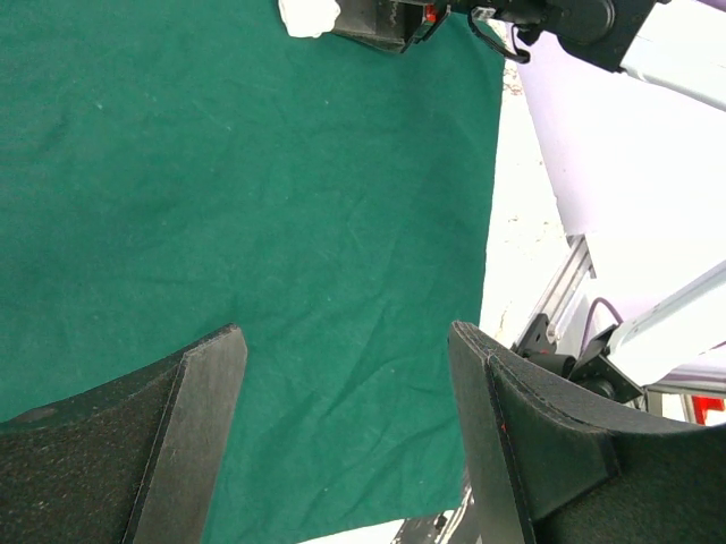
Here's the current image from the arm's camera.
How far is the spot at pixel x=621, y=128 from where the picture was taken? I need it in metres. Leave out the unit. 0.636
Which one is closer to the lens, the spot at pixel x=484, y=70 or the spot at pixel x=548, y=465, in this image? spot at pixel x=548, y=465
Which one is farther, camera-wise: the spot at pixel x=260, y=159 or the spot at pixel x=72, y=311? spot at pixel x=260, y=159
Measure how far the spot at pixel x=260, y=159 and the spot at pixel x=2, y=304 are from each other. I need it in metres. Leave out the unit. 0.181
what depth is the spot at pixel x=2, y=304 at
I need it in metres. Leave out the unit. 0.221
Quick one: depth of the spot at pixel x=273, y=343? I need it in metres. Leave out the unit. 0.332
